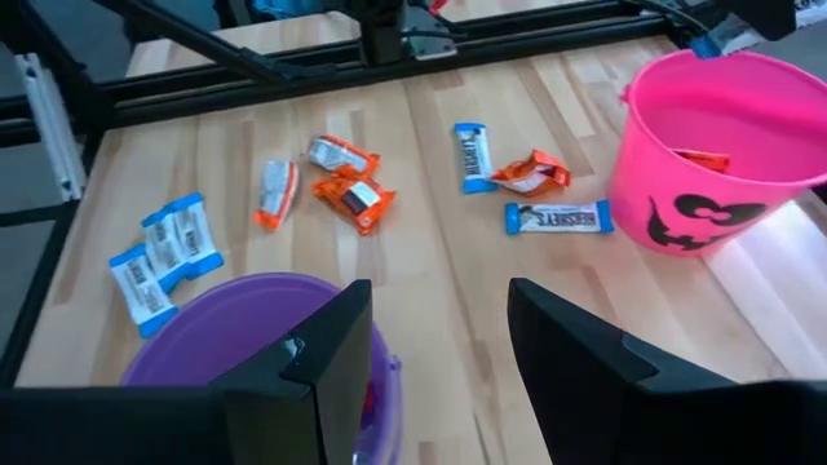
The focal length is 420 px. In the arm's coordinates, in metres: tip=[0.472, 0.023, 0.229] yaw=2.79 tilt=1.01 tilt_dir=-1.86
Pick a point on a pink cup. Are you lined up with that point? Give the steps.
Pink cup: at (737, 105)
Going straight down, the gripper lands at: (463, 456)
Error right in the image ≈ 0.252 m
Error up in the image ≈ 0.248 m
Image right, in the arm's axes = (cos(yaw), sin(yaw)) = (cos(2.79), sin(2.79)) = (-0.939, 0.344)
Image up, in the arm's axes = (-sin(yaw), cos(yaw)) = (-0.344, -0.939)
Move = error right × image right + error up × image up = 0.252 × (-0.939, 0.344) + 0.248 × (-0.344, -0.939) = (-0.322, -0.146) m
Goal = tip + move = (0.472, 0.023) + (-0.322, -0.146) = (0.150, -0.123) m
Distance to move = √((-0.322)² + (-0.146)²) = 0.354 m
Lined up (within 0.02 m)? 0.354 ≥ 0.02, so no
